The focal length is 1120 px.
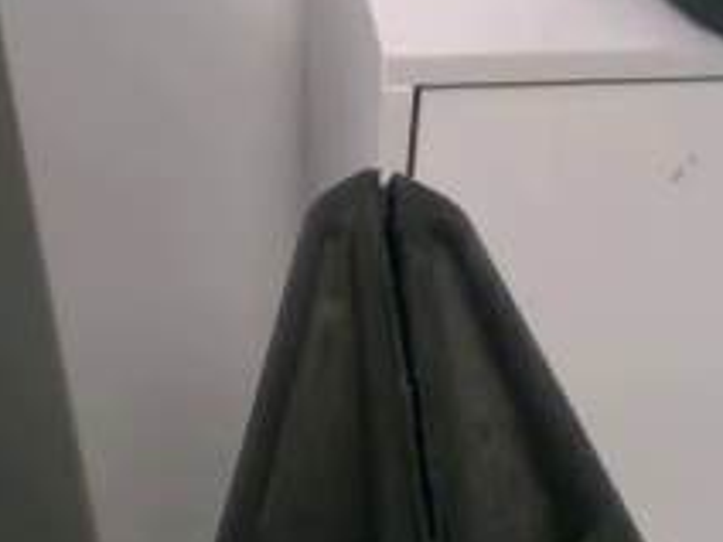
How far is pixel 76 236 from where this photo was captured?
75.9 cm

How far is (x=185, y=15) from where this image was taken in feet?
2.119

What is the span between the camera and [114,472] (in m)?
0.964

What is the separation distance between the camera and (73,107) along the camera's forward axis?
680 mm
